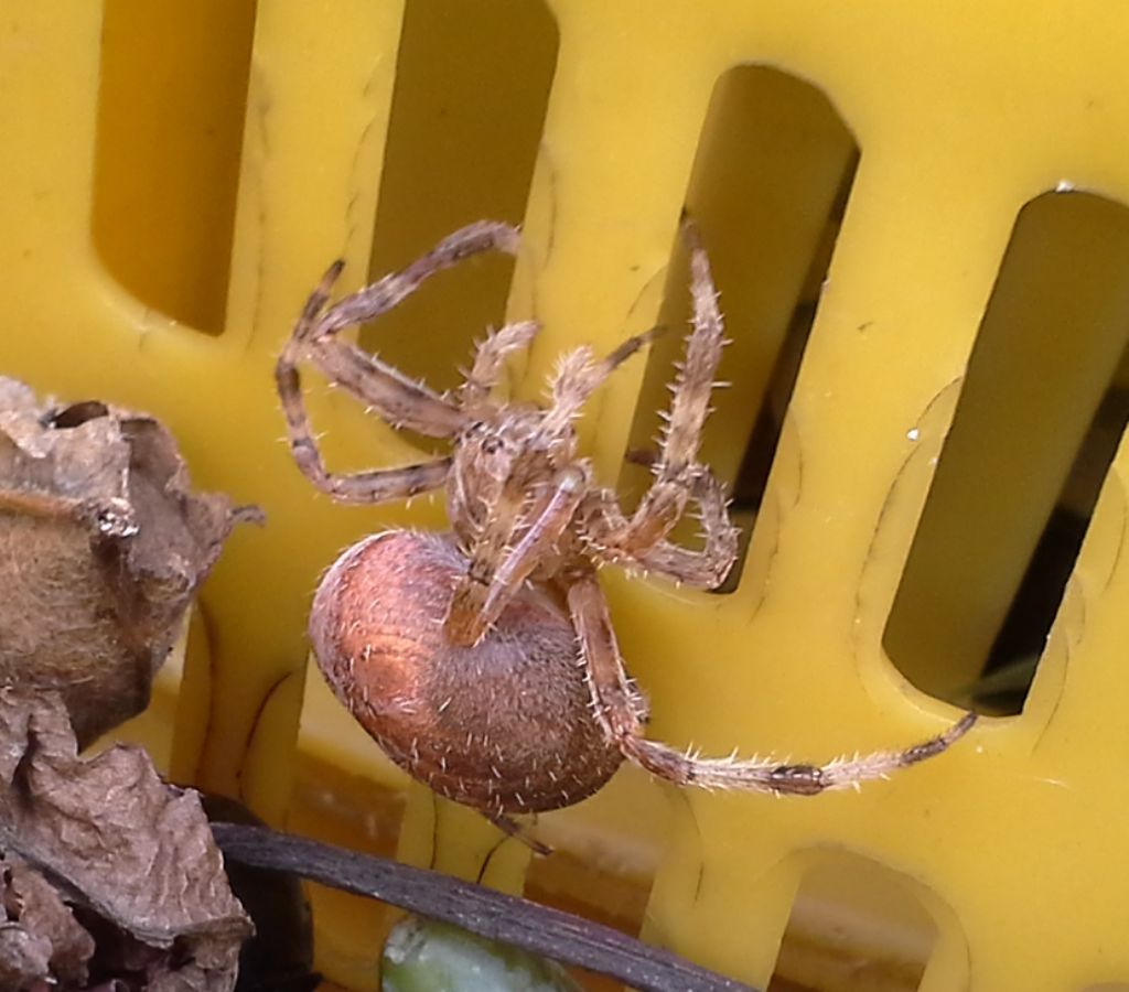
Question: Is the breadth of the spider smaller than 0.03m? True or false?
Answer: true

